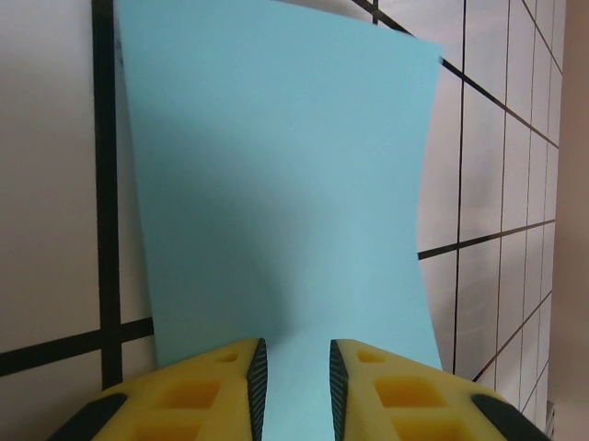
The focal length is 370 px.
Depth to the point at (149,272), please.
7.8 cm
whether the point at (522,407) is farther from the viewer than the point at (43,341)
yes
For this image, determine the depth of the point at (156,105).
7.8 cm
